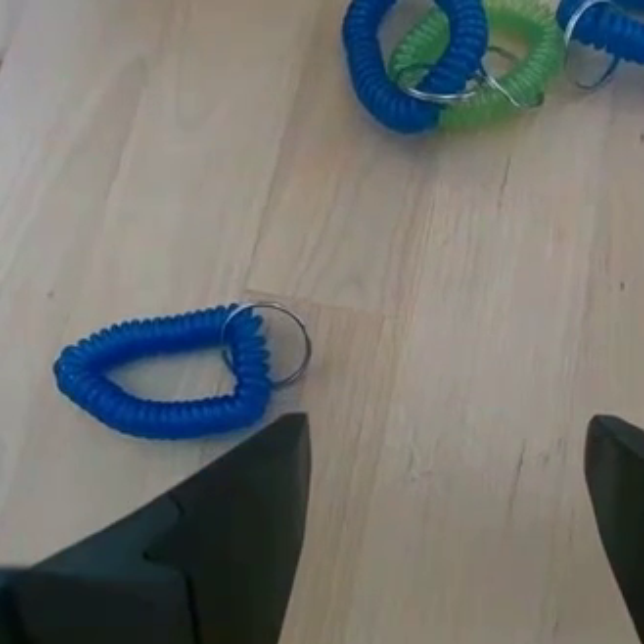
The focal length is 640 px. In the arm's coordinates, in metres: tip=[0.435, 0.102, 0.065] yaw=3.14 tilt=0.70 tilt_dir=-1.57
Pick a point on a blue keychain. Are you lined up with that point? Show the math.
Blue keychain: at (161, 376)
Spot straight below the gripper: (429, 499)
Error right in the picture ≈ -0.071 m
Error up in the picture ≈ 0.032 m
Picture right, in the arm's axes = (cos(yaw), sin(yaw)) = (cos(3.14), sin(3.14)) = (-1.000, 0.002)
Picture up, in the arm's axes = (-sin(yaw), cos(yaw)) = (-0.002, -1.000)
Move = error right · picture right + error up · picture up = -0.071 · (-1.000, 0.002) + 0.032 · (-0.002, -1.000) = (0.071, -0.032) m
New position = tip + move = (0.435, 0.102) + (0.071, -0.032) = (0.506, 0.070) m
Distance to move = √(0.071² + (-0.032)²) = 0.078 m
Lined up (within 0.02 m)? 0.078 ≥ 0.02, so no
